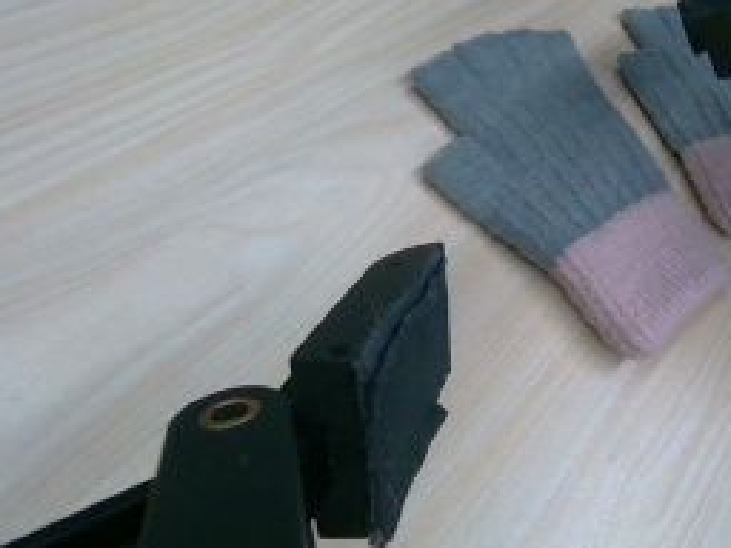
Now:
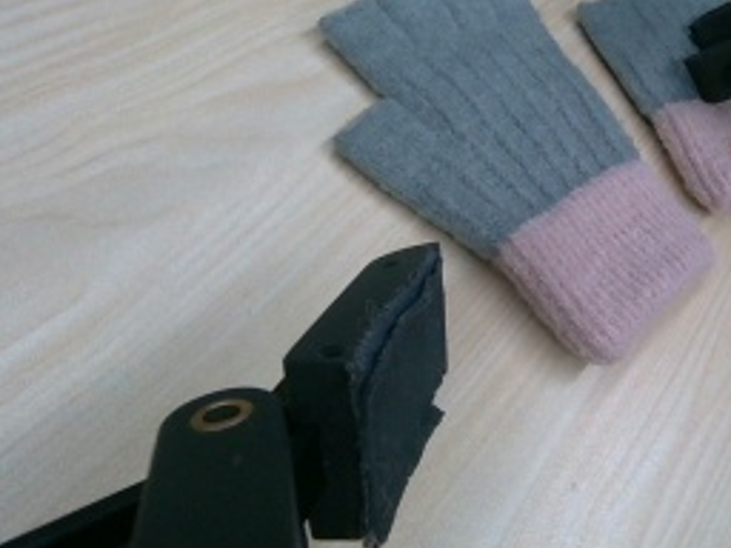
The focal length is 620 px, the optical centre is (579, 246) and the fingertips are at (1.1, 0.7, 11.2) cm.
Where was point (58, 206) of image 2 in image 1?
[222, 218]
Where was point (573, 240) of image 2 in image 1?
[615, 255]
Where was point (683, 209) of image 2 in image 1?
[706, 233]
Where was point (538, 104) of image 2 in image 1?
[585, 141]
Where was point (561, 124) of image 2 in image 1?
[604, 158]
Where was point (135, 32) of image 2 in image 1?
[272, 81]
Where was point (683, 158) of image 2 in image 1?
[707, 189]
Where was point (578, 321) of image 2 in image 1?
[619, 321]
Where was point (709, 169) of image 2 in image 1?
[729, 199]
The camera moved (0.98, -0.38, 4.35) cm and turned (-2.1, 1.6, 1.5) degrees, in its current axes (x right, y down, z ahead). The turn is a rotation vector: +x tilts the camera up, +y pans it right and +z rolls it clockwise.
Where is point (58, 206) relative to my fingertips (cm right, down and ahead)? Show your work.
Match in image 1: (222, 218)
Lens distortion: small
Without the rotation = (222, 218) rotated by (2.1, -1.6, -1.5) degrees = (197, 204)
Parallax in x = 197 - 58 = 139 px
Pixels from centre = 197 - 579 = -382 px
Depth = (focal length * move right - pixels from centre * move ahead) / parallax = (620 * 0.98 - (-382) * 4.35) / 139 = (607.6 - (-1661.7)) / 139 = 2269.3 / 139 = 16.3 cm
Right of the camera ≈ -13.9 cm
Down from the camera ≈ -1.1 cm
From the fingertips = (right, down, depth) - fingertips = (-13.9, -1.1, 16.3) - (1.1, 0.7, 11.2) = (-15.0, -1.8, 5.1) cm
Is that point where the fingertips would close? no
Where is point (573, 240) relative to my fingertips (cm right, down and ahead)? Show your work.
Match in image 1: (615, 255)
Lens distortion: small
Without the rotation = (615, 255) rotated by (2.1, -1.6, -1.5) degrees = (598, 232)
Parallax in x = 598 - 573 = 25 px
Pixels from centre = 598 - 579 = 19 px
Depth = (focal length * move right - pixels from centre * move ahead) / parallax = (620 * 0.98 - 19 * 4.35) / 25 = (607.6 - 82.65) / 25 = 524.95 / 25 = 21.0 cm
Right of the camera = (x - centre x) * depth / focal length = (573 - 579) * 21.0 / 620 = -0.2 cm
Down from the camera = (y - centre y) * depth / focal length = (240 - 246) * 21.0 / 620 = -0.2 cm
From the fingertips = (right, down, depth) - fingertips = (-0.2, -0.2, 21.0) - (1.1, 0.7, 11.2) = (-1.3, -0.9, 9.8) cm
Is that point where the fingertips would close? no
